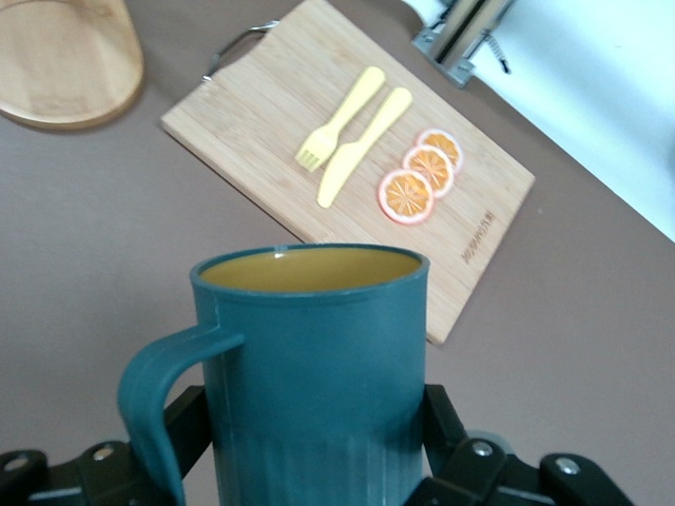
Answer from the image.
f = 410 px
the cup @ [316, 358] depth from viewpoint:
0.11 m
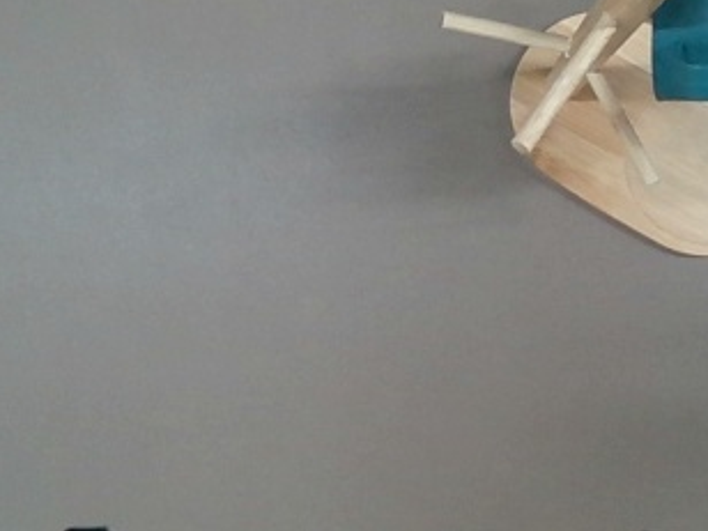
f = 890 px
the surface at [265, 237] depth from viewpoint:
0.66 m
